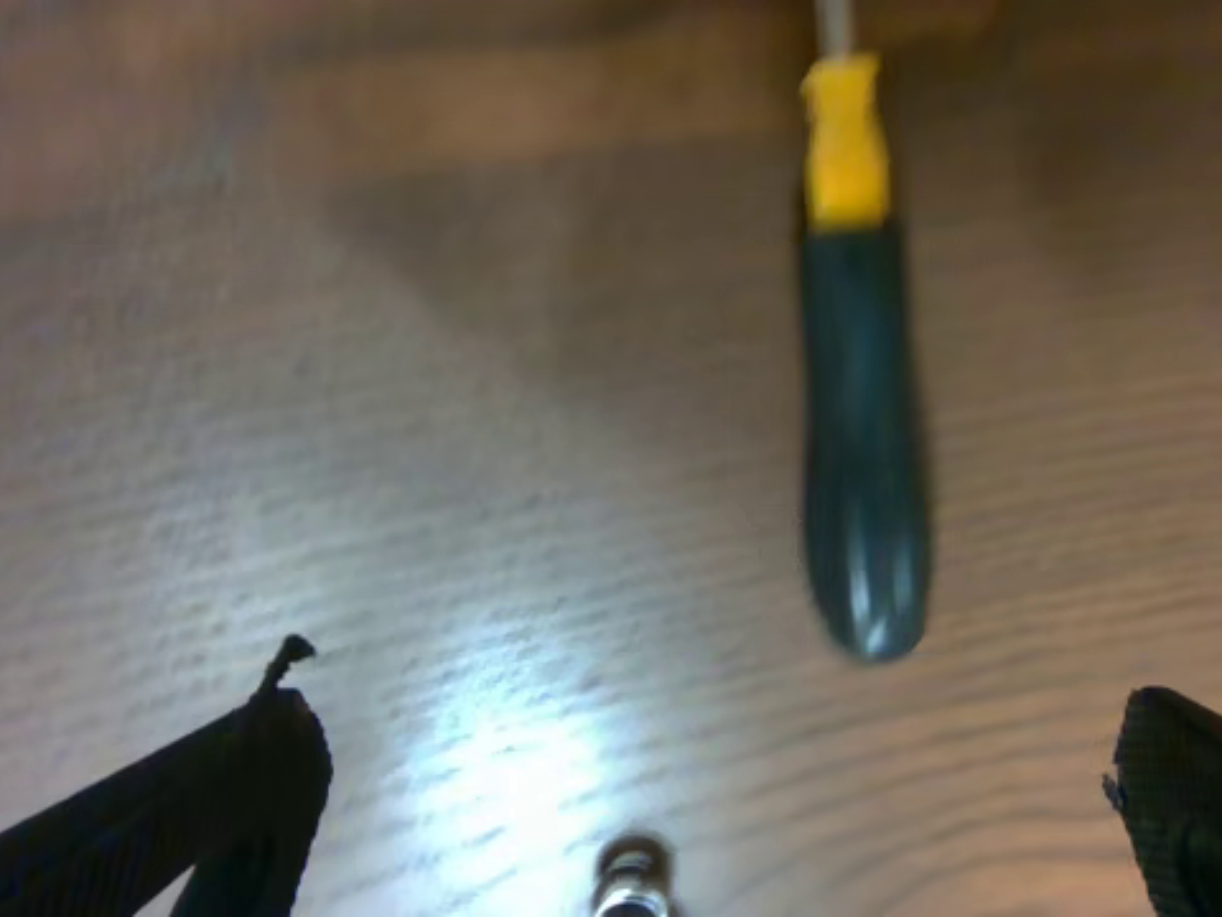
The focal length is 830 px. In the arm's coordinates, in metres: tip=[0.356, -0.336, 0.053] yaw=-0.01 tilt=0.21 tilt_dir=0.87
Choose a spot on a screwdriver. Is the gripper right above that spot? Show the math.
Screwdriver: pixel (864, 457)
Where the gripper would land: (668, 556)
Error right in the image ≈ 0.031 m
Error up in the image ≈ 0.023 m
Image right, in the arm's axes = (cos(yaw), sin(yaw)) = (cos(-0.01), sin(-0.01)) = (1.000, -0.010)
Image up, in the arm's axes = (-sin(yaw), cos(yaw)) = (0.010, 1.000)
Move = error right × image right + error up × image up = 0.031 × (1.000, -0.010) + 0.023 × (0.010, 1.000) = (0.031, 0.023) m
New position = tip + move = (0.356, -0.336) + (0.031, 0.023) = (0.387, -0.313) m
Distance to move = √(0.031² + 0.023²) = 0.039 m
Lined up (within 0.02 m)? 0.039 ≥ 0.02, so no
